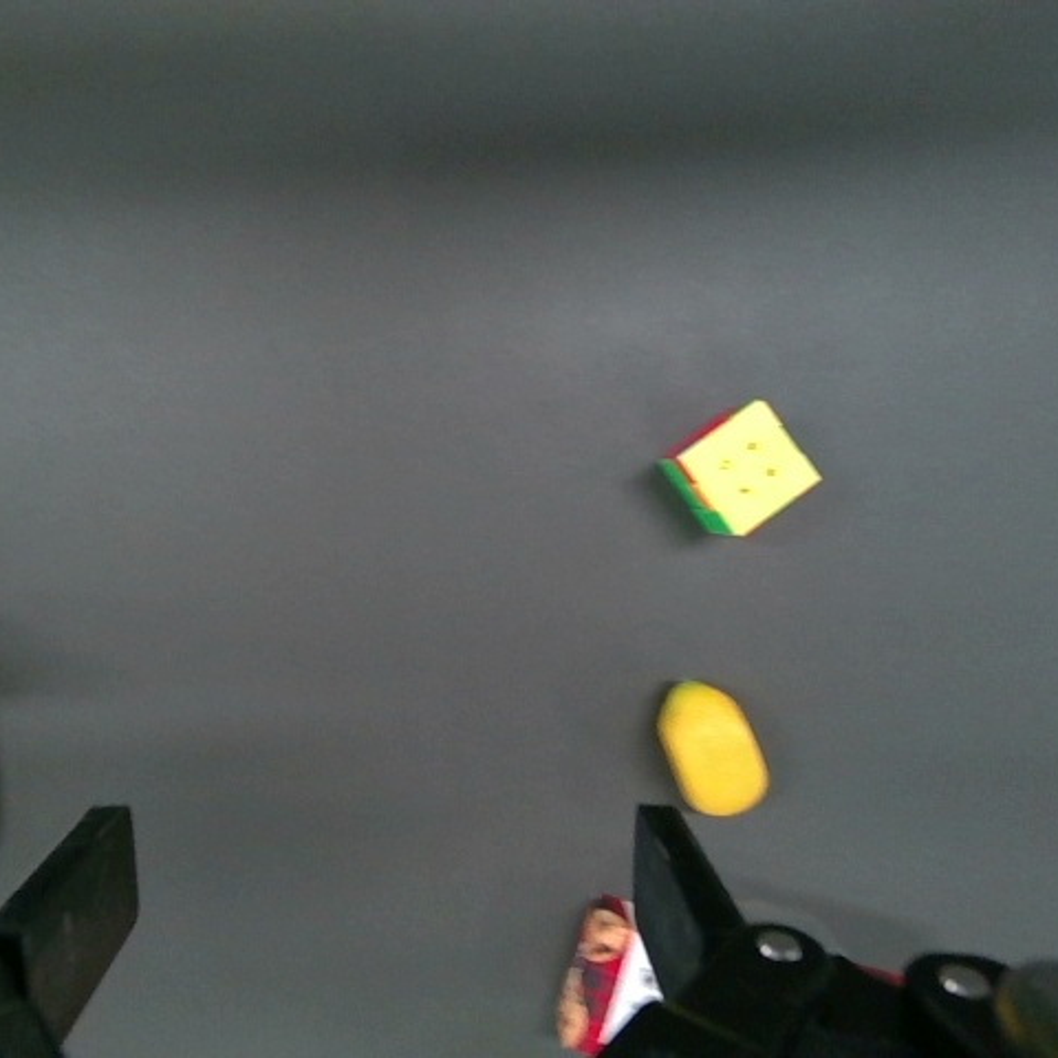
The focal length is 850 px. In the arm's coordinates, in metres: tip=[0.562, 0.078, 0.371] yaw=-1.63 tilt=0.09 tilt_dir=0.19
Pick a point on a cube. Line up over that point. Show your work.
Cube: at (741, 468)
Spot straight below the gripper: (429, 597)
Offset right in the picture ≈ 0.168 m
Offset up in the picture ≈ 0.070 m
Picture right, in the arm's axes = (cos(yaw), sin(yaw)) = (cos(-1.63), sin(-1.63)) = (-0.059, -0.998)
Picture up, in the arm's axes = (-sin(yaw), cos(yaw)) = (0.998, -0.059)
Move = offset right * picture right + offset up * picture up = 0.168 * (-0.059, -0.998) + 0.070 * (0.998, -0.059) = (0.060, -0.172) m
New position = tip + move = (0.562, 0.078) + (0.060, -0.172) = (0.622, -0.094) m
Distance to move = sqrt(0.060^2 + (-0.172)^2) = 0.182 m
Lined up to begin with (within 0.02 m)? 0.182 >= 0.02, so no
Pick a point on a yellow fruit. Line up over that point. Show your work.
Yellow fruit: at (715, 748)
Spot straight below the gripper: (429, 597)
Offset right in the picture ≈ 0.151 m
Offset up in the picture ≈ -0.078 m
Picture right, in the arm's axes = (cos(yaw), sin(yaw)) = (cos(-1.63), sin(-1.63)) = (-0.059, -0.998)
Picture up, in the arm's axes = (-sin(yaw), cos(yaw)) = (0.998, -0.059)
Move = offset right * picture right + offset up * picture up = 0.151 * (-0.059, -0.998) + (-0.078) * (0.998, -0.059) = (-0.087, -0.146) m
New position = tip + move = (0.562, 0.078) + (-0.087, -0.146) = (0.475, -0.068) m
Distance to move = sqrt((-0.087)^2 + (-0.146)^2) = 0.170 m
Lined up to begin with (within 0.02 m)? 0.170 >= 0.02, so no
